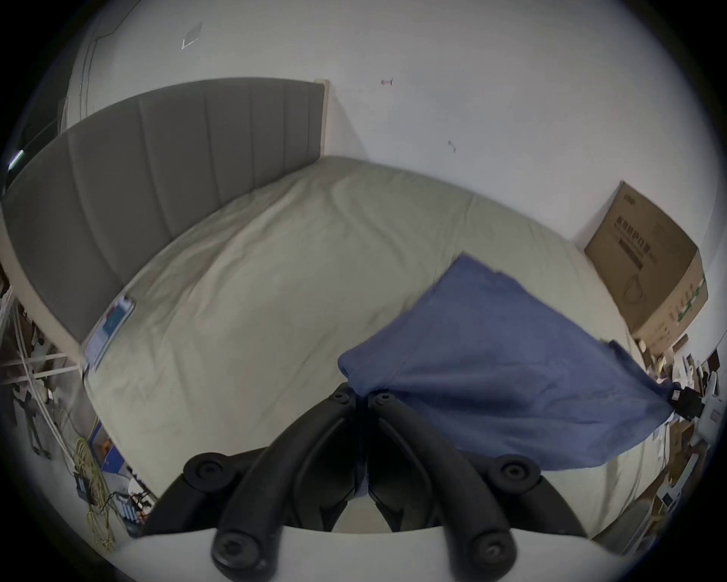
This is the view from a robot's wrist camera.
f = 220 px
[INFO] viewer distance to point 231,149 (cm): 41
